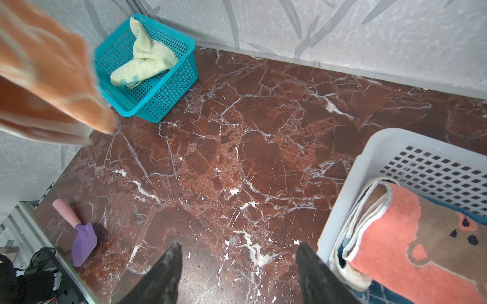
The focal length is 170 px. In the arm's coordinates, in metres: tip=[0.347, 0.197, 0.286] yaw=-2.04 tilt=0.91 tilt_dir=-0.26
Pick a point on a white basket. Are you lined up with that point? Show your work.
White basket: at (428, 167)
Going straight down, the gripper lands at: (271, 238)
Offset right in the image: about 0.248 m
Offset up in the image: about 0.092 m
Image right, in the arm's axes = (cos(yaw), sin(yaw)) = (cos(-2.04), sin(-2.04)) = (-0.452, -0.892)
Image up, in the arm's axes = (-sin(yaw), cos(yaw)) = (0.892, -0.452)
Move = offset right * image right + offset up * image up = 0.248 * (-0.452, -0.892) + 0.092 * (0.892, -0.452) = (-0.030, -0.263) m
Target = tip + move = (0.347, 0.197) + (-0.030, -0.263) = (0.317, -0.066) m
Distance to move = sqrt((-0.030)^2 + (-0.263)^2) = 0.265 m
Lined up (within 0.02 m)? 0.265 >= 0.02, so no
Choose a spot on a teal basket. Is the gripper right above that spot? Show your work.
Teal basket: at (148, 101)
Going straight down, the gripper lands at: (271, 238)
Offset right in the image: about -0.267 m
Offset up in the image: about 0.287 m
Image right, in the arm's axes = (cos(yaw), sin(yaw)) = (cos(-2.04), sin(-2.04)) = (-0.452, -0.892)
Image up, in the arm's axes = (-sin(yaw), cos(yaw)) = (0.892, -0.452)
Move = offset right * image right + offset up * image up = -0.267 * (-0.452, -0.892) + 0.287 * (0.892, -0.452) = (0.377, 0.108) m
Target = tip + move = (0.347, 0.197) + (0.377, 0.108) = (0.724, 0.305) m
Distance to move = sqrt(0.377^2 + 0.108^2) = 0.392 m
Lined up (within 0.02 m)? 0.392 >= 0.02, so no
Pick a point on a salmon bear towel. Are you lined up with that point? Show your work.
Salmon bear towel: at (408, 244)
Going straight down, the gripper lands at: (271, 238)
Offset right in the image: about 0.190 m
Offset up in the image: about -0.006 m
Image right, in the arm's axes = (cos(yaw), sin(yaw)) = (cos(-2.04), sin(-2.04)) = (-0.452, -0.892)
Image up, in the arm's axes = (-sin(yaw), cos(yaw)) = (0.892, -0.452)
Move = offset right * image right + offset up * image up = 0.190 * (-0.452, -0.892) + (-0.006) * (0.892, -0.452) = (-0.091, -0.167) m
Target = tip + move = (0.347, 0.197) + (-0.091, -0.167) = (0.256, 0.030) m
Distance to move = sqrt((-0.091)^2 + (-0.167)^2) = 0.190 m
Lined up (within 0.02 m)? 0.190 >= 0.02, so no
